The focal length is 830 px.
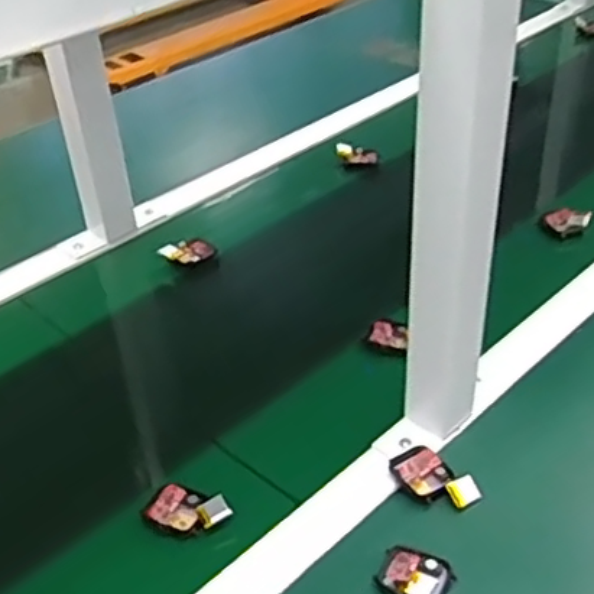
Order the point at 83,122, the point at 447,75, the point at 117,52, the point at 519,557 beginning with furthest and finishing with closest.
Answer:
the point at 117,52 → the point at 83,122 → the point at 519,557 → the point at 447,75

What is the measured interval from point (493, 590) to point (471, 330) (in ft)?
0.581

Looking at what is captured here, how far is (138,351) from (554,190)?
83.2cm

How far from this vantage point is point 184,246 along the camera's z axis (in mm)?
842

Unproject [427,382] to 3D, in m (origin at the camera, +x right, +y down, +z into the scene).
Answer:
(0.096, 0.063, 0.606)

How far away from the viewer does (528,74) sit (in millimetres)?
1684

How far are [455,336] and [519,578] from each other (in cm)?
16.8

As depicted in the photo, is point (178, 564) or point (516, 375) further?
point (516, 375)

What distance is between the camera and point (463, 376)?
0.601 meters

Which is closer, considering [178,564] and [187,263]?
[178,564]

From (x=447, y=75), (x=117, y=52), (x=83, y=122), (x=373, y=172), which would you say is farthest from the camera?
(x=117, y=52)

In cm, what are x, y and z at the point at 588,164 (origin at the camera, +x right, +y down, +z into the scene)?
(50.2, -22.7, 142.8)

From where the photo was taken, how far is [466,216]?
51.7 cm

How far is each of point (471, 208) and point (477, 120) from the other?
2.32 inches

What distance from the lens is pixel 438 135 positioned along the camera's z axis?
49.8 centimetres

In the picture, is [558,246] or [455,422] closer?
[455,422]

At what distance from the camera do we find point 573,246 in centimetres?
84.2

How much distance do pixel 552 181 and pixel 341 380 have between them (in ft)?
2.986

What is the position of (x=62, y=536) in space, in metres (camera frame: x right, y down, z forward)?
(-0.356, 0.366, 1.247)

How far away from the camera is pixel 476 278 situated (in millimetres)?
553

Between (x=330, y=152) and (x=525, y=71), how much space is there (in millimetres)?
862

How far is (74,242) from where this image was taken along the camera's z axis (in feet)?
2.874

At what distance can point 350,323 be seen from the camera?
1056 mm
